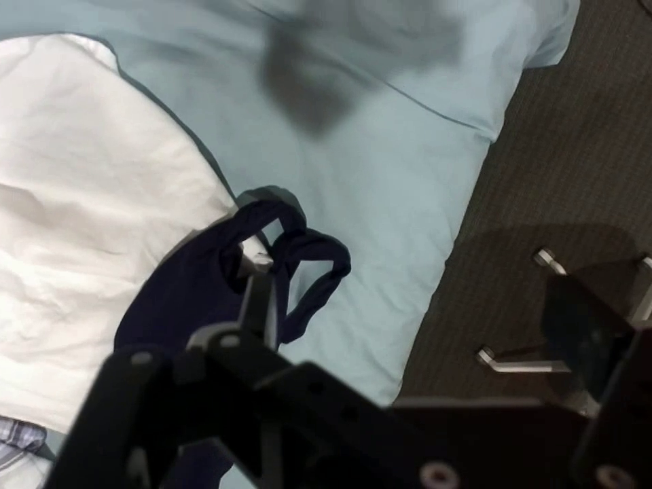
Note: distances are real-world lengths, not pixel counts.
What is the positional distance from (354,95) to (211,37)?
14.2cm

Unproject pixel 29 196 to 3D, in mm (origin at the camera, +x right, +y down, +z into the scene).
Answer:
(-261, -42, 435)

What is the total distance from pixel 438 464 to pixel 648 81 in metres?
1.70

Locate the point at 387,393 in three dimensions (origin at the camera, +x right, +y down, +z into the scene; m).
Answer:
(0.078, 0.189, 0.632)

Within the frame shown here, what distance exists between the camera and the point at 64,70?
0.42m

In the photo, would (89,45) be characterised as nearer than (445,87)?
Yes

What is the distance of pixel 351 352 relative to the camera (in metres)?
0.59

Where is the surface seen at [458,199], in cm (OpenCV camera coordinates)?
(14.6, -5.0, 55.2)

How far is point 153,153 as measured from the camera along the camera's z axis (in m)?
0.45

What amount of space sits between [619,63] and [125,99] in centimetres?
143.3

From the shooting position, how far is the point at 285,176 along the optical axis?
19.62 inches

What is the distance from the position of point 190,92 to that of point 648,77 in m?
1.46

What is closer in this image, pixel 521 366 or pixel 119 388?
pixel 119 388

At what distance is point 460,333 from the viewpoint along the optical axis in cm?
161.3

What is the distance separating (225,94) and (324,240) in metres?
0.17

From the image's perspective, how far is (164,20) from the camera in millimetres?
440

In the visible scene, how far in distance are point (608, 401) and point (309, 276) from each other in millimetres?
458

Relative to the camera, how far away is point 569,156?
1.46 metres

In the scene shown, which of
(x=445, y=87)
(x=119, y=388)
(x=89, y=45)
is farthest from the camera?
(x=445, y=87)

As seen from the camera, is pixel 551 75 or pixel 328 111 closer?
pixel 328 111

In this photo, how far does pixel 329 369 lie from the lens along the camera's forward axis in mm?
584

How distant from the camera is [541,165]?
4.780 feet

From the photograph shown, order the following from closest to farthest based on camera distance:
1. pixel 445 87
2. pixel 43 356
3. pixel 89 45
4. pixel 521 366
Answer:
pixel 89 45
pixel 43 356
pixel 445 87
pixel 521 366
